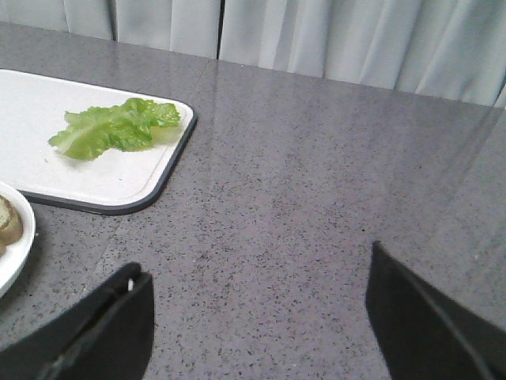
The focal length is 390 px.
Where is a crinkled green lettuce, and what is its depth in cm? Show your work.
Location: (97, 130)
Edges: (48, 141), (179, 116)
Span in the image = sqrt((179 - 48)^2 + (141 - 116)^2) = 133 px
Actual span: about 14.8 cm
Distance = focal length * actual span / span in the image = 390 * 14.8 / 133 = 43.4 cm
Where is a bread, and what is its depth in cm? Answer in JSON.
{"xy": [13, 227], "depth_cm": 31.4}
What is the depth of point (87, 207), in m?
0.364
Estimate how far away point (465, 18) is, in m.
0.633
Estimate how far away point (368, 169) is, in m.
0.494
